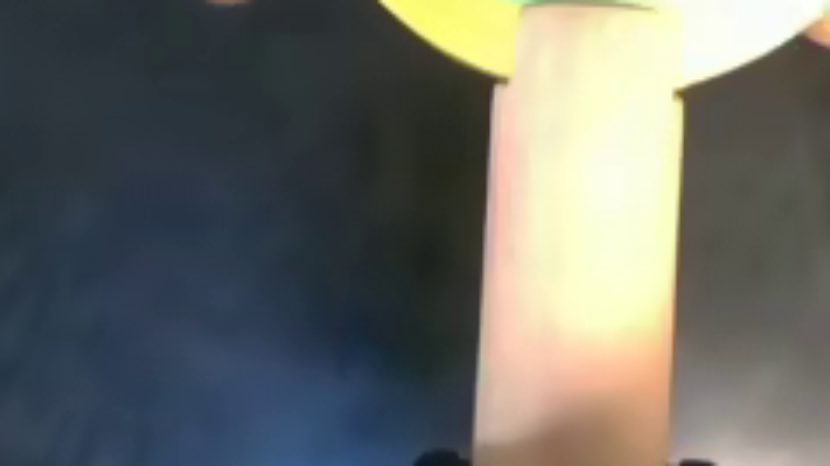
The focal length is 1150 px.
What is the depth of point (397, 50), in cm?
24.2
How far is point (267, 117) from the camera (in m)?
0.238
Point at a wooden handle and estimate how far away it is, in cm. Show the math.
Position in the image: (583, 204)
Endpoints: (481, 371), (670, 381)
Size in the image = √((670 − 481)² + (381 − 371)²) = 189 px
Real size ≈ 1.5 cm
Depth = focal length × real size ÷ size in the image = 1150 × 1.5 ÷ 189 = 9.1 cm
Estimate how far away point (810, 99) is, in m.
0.251
